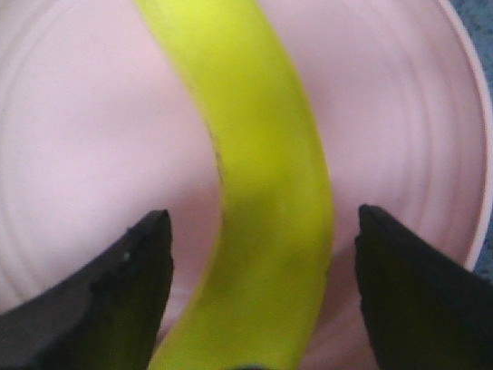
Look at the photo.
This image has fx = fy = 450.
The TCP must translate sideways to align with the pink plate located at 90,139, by 6.4cm to the left.
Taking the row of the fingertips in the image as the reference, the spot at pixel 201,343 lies below it.
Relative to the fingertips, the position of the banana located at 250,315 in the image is lower.
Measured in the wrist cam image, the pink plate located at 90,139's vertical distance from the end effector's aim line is 1.1cm up.
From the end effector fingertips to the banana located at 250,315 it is 3.3cm.
